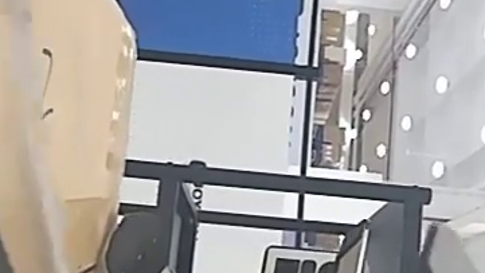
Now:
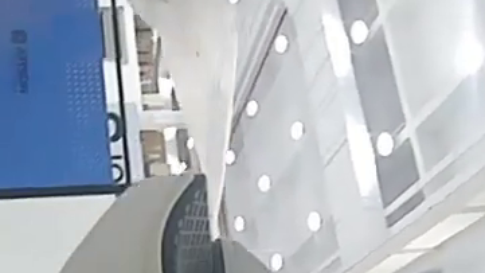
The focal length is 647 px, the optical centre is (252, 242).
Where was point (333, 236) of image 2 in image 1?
out of view
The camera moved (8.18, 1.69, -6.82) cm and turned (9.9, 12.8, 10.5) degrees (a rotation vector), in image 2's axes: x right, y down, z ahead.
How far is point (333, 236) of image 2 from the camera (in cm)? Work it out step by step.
Match in image 1: out of view, so can't triangulate
Estimated depth ≈ 632.7 cm
